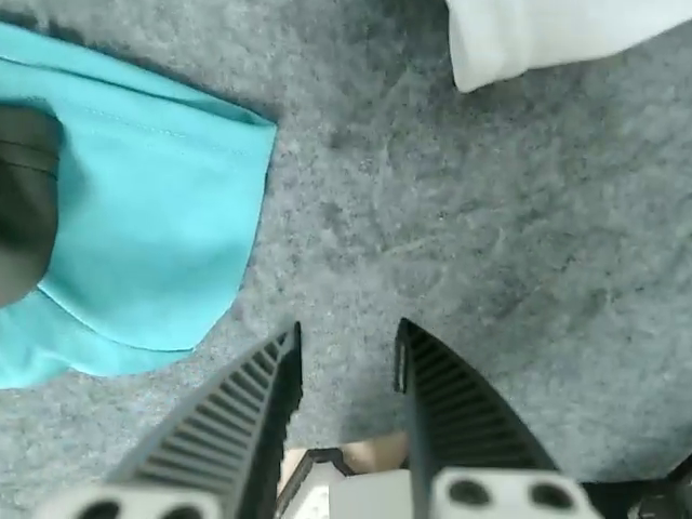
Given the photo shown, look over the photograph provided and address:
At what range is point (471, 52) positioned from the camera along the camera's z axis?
6.11 inches

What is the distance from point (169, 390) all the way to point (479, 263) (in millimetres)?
149

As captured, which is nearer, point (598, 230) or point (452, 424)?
point (452, 424)

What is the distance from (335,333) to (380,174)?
7.3cm

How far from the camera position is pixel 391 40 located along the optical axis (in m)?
0.158

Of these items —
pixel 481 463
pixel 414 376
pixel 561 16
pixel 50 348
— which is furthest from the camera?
pixel 50 348

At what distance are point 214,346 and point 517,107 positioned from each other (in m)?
0.153

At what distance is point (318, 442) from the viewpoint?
0.777ft

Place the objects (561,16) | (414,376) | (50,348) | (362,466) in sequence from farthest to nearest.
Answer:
(362,466) > (50,348) > (561,16) > (414,376)

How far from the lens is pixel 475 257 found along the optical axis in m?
0.198

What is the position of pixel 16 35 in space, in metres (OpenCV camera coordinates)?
(-0.099, -0.069, 0.147)

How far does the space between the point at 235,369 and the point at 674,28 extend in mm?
176

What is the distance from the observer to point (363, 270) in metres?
0.198

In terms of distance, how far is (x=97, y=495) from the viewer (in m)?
0.070

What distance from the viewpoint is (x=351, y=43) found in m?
0.158

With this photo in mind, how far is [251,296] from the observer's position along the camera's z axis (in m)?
0.200

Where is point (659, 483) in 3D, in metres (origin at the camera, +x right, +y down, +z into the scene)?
(0.178, 0.125, 0.274)

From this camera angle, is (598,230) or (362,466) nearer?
(598,230)

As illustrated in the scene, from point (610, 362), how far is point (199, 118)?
208 mm

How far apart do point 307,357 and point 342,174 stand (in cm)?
8.5

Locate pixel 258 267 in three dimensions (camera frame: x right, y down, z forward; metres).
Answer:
(-0.034, 0.002, 0.194)

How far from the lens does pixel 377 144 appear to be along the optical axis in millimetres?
174

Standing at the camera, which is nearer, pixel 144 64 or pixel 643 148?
pixel 144 64
